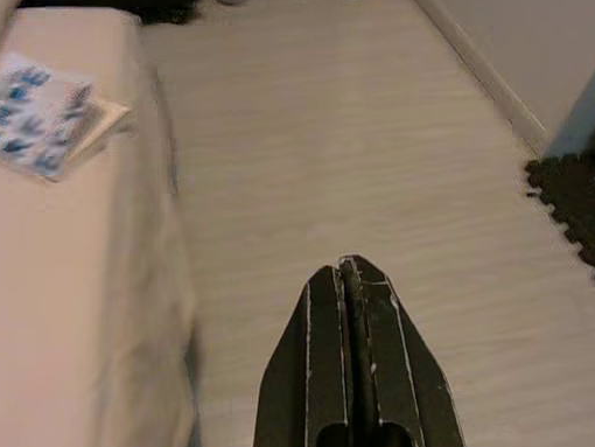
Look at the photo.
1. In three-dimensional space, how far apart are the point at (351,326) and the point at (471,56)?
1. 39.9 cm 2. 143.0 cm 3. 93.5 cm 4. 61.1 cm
2
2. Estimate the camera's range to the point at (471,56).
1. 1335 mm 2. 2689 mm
1
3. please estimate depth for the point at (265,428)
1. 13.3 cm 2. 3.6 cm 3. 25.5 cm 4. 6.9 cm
4
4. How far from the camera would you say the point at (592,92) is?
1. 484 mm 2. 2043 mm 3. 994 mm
3
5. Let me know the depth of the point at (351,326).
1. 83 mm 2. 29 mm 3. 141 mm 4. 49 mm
1
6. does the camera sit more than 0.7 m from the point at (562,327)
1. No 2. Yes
2
